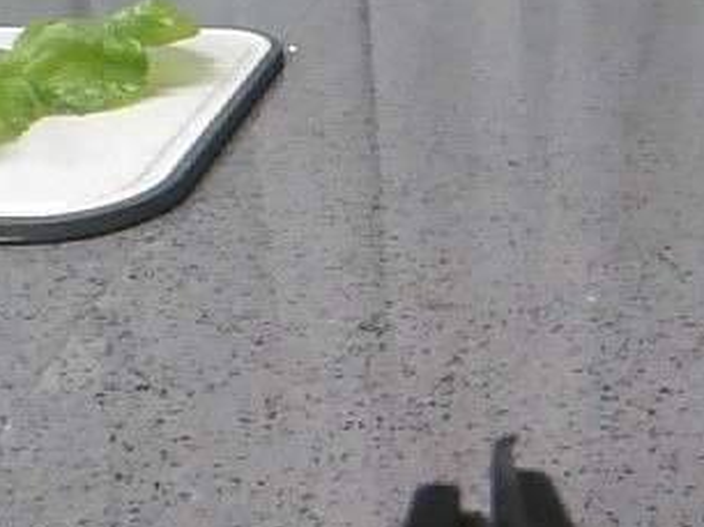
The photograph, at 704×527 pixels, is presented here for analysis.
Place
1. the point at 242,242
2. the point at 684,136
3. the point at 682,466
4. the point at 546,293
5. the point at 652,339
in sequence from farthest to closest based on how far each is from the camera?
1. the point at 684,136
2. the point at 242,242
3. the point at 546,293
4. the point at 652,339
5. the point at 682,466

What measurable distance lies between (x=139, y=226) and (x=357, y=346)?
0.12 m

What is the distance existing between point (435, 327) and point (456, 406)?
39mm

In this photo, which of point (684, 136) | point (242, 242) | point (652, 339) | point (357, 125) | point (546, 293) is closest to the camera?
point (652, 339)

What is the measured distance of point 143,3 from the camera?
536 mm

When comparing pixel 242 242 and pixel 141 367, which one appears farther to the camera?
pixel 242 242

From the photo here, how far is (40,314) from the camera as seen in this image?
34.4 cm

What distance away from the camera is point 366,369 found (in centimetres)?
30.4

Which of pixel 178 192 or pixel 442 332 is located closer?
pixel 442 332

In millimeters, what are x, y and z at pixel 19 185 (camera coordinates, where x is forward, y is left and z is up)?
(419, 117, 28)

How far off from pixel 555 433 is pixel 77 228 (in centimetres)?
18.8

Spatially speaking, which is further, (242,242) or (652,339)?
(242,242)

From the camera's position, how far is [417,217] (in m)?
0.39

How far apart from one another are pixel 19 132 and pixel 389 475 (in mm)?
268

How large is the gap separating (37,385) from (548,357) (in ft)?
0.44

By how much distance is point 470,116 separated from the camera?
0.48 metres

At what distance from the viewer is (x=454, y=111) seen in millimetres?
488

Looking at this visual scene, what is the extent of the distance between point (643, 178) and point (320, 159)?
0.407ft

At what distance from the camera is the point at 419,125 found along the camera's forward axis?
476 mm

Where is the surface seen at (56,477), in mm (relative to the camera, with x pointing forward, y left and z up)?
(271, 68, -49)

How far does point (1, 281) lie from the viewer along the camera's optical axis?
14.35 inches

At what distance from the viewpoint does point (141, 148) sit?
44.6 centimetres

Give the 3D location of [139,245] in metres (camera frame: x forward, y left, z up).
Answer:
(0.383, 0.070, 0.006)
